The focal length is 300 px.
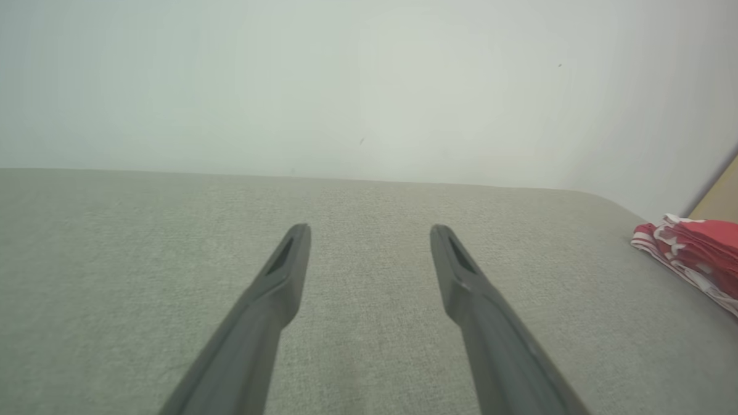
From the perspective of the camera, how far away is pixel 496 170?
708mm

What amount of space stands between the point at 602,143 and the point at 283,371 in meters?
0.920

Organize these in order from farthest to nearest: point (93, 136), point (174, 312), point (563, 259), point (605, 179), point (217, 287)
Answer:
point (605, 179)
point (93, 136)
point (563, 259)
point (217, 287)
point (174, 312)

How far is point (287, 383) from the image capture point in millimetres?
154

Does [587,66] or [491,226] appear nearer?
[491,226]

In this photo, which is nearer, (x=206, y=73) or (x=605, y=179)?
(x=206, y=73)

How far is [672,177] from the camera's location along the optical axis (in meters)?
0.920

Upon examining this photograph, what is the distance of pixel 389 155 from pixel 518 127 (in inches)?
11.88

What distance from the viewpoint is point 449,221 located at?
0.344 metres

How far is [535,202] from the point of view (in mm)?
462

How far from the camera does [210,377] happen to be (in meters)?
0.055

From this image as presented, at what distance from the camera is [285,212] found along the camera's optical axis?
0.294m

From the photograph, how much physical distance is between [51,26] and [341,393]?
0.560 metres

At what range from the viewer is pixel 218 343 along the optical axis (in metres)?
0.062

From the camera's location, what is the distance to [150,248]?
21.4cm

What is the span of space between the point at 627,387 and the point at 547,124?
24.41 inches

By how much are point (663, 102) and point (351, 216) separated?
0.925 m

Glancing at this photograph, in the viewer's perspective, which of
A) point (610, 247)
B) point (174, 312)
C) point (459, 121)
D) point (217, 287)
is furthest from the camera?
point (459, 121)

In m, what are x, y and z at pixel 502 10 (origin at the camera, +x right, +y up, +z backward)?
(0.233, 0.344, -0.530)

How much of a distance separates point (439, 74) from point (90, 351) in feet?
1.936

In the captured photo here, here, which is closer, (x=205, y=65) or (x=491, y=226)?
(x=491, y=226)

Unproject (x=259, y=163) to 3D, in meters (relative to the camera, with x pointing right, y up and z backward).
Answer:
(-0.197, 0.080, -0.535)

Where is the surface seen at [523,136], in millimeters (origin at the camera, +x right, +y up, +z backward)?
(347, 160, -683)
